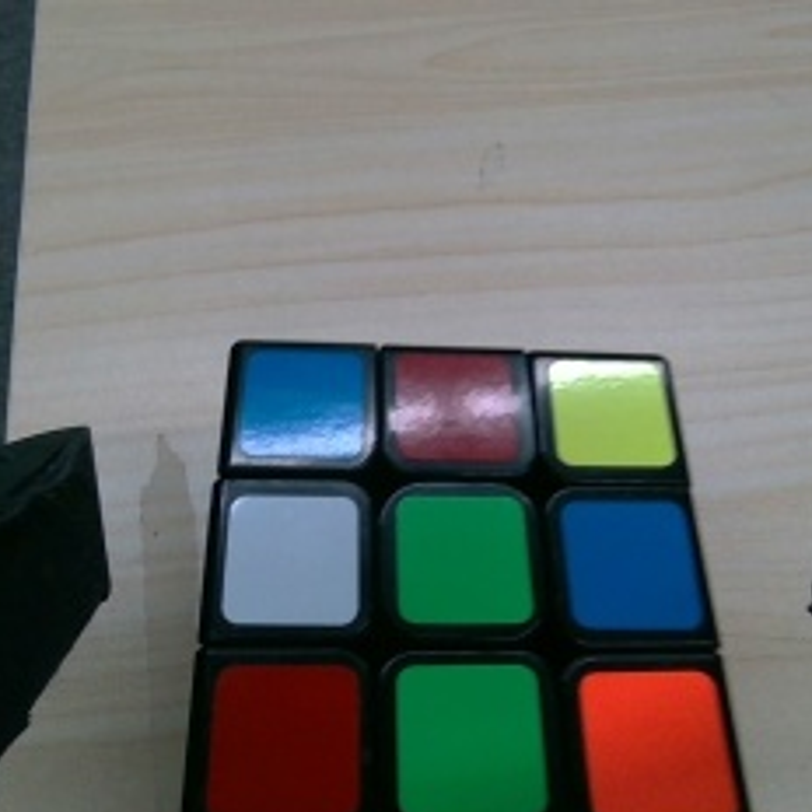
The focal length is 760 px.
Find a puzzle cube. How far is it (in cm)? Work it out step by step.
Location: (463, 586)
Opposite edges: (204, 591), (705, 591)
Size in pixels = 705 − 204 = 501 px
True size ≈ 5.4 cm
Depth = focal length × true size / size in pixels = 760 × 5.4 / 501 = 8.2 cm
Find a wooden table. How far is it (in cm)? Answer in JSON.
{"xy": [628, 173], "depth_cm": 18.9}
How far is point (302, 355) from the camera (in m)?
0.09
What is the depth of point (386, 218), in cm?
17.9
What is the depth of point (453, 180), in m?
0.18
